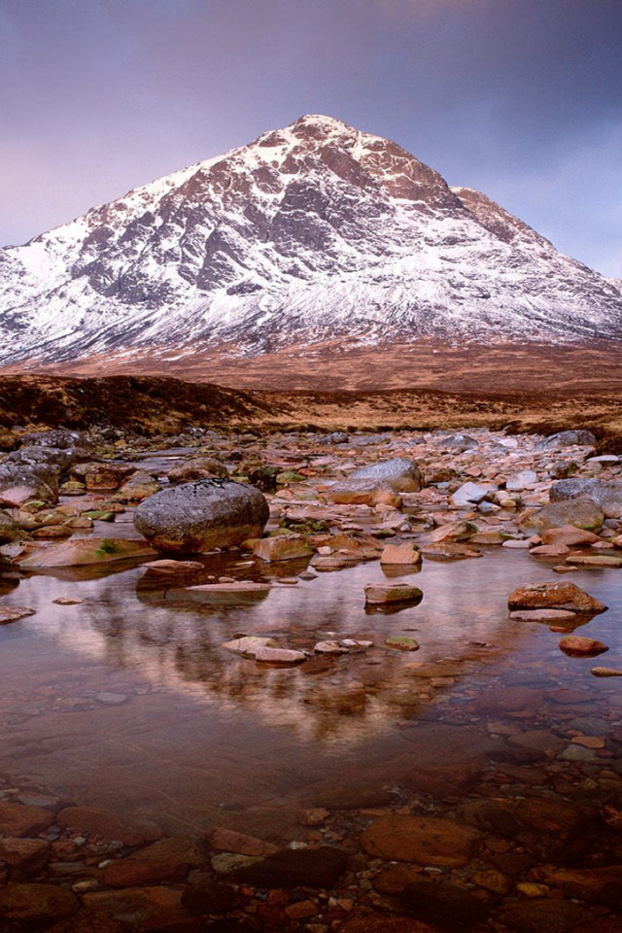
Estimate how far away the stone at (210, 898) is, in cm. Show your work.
Opposite edges: (181, 900), (238, 896)
Real size: about 25.0 cm
Size in the image = sqrt((238 - 181)^2 + (900 - 896)^2) = 57 px
Focal length: about 690 px
Distance = focal length * real size / size in the image = 690 * 25.0 / 57 = 302.6 cm
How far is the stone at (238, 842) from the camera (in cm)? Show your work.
Opposite edges: (207, 836), (276, 851)
Real size: about 34.9 cm
Size in the image = sqrt((276 - 207)^2 + (851 - 836)^2) = 71 px
Distance = focal length * real size / size in the image = 690 * 34.9 / 71 = 339.2 cm
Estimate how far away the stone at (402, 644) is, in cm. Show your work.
Opposite edges: (385, 642), (419, 646)
Real size: about 32.5 cm
Size in the image = sqrt((419 - 385)^2 + (646 - 642)^2) = 34 px
Distance = focal length * real size / size in the image = 690 * 32.5 / 34 = 659.6 cm
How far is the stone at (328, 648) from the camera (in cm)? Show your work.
Opposite edges: (313, 649), (347, 650)
Real size: about 31.2 cm
Size in the image = sqrt((347 - 313)^2 + (650 - 649)^2) = 34 px
Distance = focal length * real size / size in the image = 690 * 31.2 / 34 = 633.2 cm
